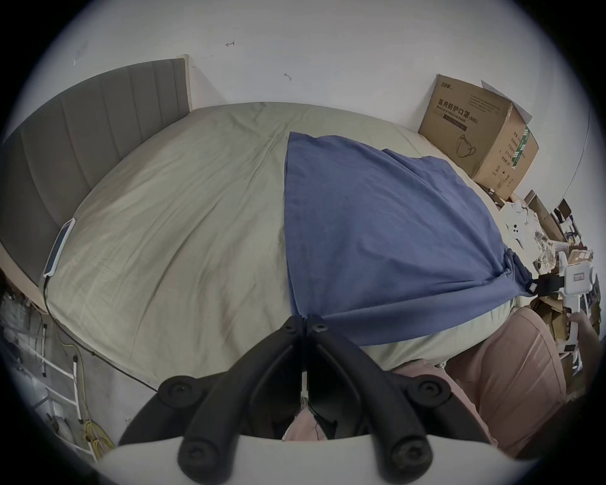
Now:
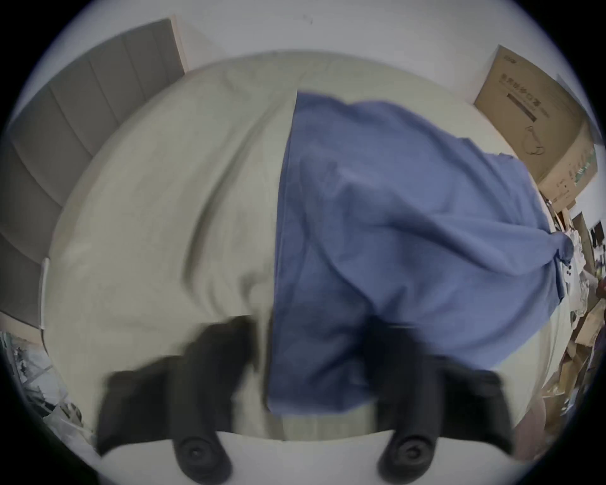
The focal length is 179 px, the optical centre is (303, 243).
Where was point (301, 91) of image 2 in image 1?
[289, 132]
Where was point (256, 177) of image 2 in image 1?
[277, 166]
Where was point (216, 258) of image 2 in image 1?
[264, 188]
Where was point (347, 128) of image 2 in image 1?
[315, 150]
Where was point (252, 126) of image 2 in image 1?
[268, 148]
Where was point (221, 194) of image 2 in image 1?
[262, 171]
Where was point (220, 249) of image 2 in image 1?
[266, 186]
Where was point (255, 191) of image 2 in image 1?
[277, 170]
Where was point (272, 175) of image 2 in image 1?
[283, 165]
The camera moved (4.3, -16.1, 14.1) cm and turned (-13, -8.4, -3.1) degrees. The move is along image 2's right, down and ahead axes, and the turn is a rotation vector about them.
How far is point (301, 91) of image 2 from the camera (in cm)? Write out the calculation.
Match in image 1: (289, 132)
Lens distortion: too large to triangulate
Estimated depth: about 21.4 cm
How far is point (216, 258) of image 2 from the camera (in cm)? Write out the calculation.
Match in image 1: (264, 188)
Lens distortion: small
Without the rotation = (264, 188) rotated by (13, 8.4, 3.1) degrees = (293, 139)
Shift in y = 139 - 258 = -119 px
Pixels from centre = 139 - 243 = -104 px
Depth = (focal length * move down - pixels from centre * move ahead) / shift = (179 * (-16.1) - (-104) * 14.1) / (-119) = (-2881.9 - (-1466.4)) / (-119) = -1415.5 / (-119) = 11.9 cm
